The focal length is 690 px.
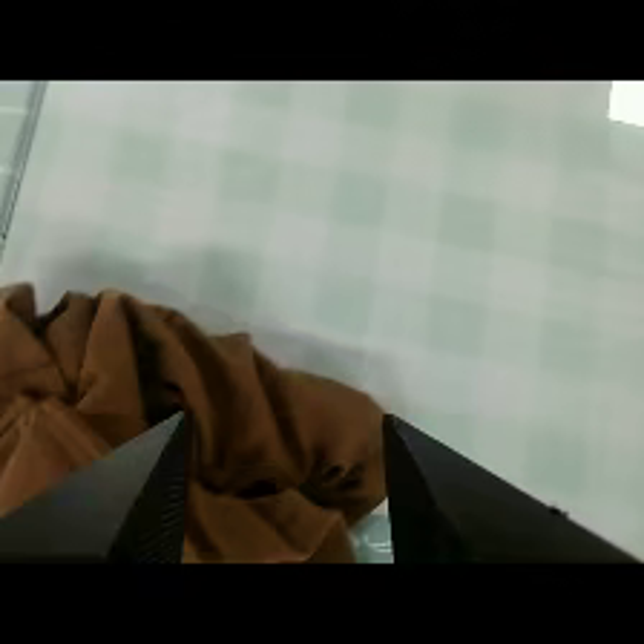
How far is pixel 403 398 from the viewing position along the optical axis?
461 mm

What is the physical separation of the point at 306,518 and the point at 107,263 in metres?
0.220

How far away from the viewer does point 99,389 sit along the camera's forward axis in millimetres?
380

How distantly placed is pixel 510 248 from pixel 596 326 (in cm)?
7.9

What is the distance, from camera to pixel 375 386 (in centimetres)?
46.2

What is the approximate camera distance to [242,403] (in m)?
0.417

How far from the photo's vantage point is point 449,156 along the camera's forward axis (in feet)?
1.633

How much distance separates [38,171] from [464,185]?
0.301 metres

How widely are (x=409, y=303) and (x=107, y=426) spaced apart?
0.217 meters

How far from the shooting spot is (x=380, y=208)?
488 mm

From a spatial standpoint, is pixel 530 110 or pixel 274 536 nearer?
pixel 274 536

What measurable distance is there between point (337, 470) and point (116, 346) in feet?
0.505

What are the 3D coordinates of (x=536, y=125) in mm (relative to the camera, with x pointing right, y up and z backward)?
(173, 152, -505)

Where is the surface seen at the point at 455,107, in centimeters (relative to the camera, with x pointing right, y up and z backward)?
(11.4, 16.5, -50.5)

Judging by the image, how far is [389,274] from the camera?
1.570 ft

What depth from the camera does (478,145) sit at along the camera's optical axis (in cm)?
50.0

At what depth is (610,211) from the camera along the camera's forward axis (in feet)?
1.622

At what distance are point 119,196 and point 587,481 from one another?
371mm

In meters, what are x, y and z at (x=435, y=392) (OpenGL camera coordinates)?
(0.091, -0.040, -0.463)

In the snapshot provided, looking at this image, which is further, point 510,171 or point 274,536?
point 510,171
